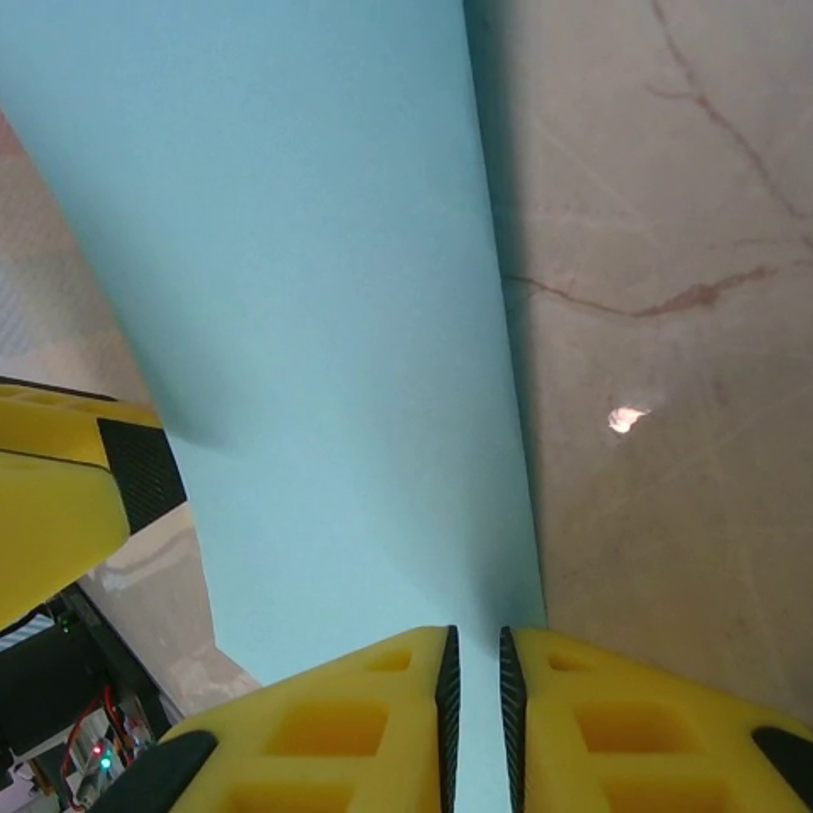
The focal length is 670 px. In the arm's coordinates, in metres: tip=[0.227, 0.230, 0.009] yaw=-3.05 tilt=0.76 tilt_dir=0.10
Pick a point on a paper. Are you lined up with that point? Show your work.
Paper: at (278, 254)
Where the gripper would land if lowered vertically: (496, 647)
Gap right in the image: about -0.037 m
Gap up in the image: about 0.052 m
Image right, in the arm's axes = (cos(yaw), sin(yaw)) = (cos(-3.05), sin(-3.05)) = (-0.996, -0.091)
Image up, in the arm's axes = (-sin(yaw), cos(yaw)) = (0.091, -0.996)
Move = gap right * image right + gap up * image up = -0.037 * (-0.996, -0.091) + 0.052 * (0.091, -0.996) = (0.042, -0.048) m
Target = tip + move = (0.227, 0.230) + (0.042, -0.048) = (0.269, 0.182) m
Length of the move = sqrt(0.042^2 + (-0.048)^2) = 0.064 m
Lined up (within 0.02 m)? 0.064 >= 0.02, so no
